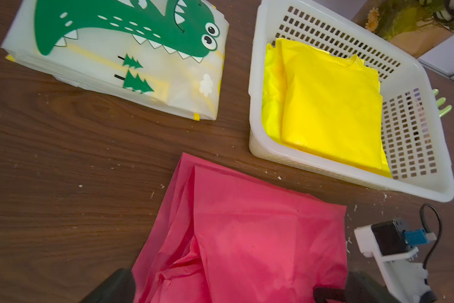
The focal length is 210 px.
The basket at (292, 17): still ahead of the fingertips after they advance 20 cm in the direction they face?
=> Yes
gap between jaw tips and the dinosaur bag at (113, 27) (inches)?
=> Something like 11.9 in.
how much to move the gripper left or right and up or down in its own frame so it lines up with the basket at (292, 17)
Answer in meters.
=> You'd move 0.087 m to the right and 0.115 m up.
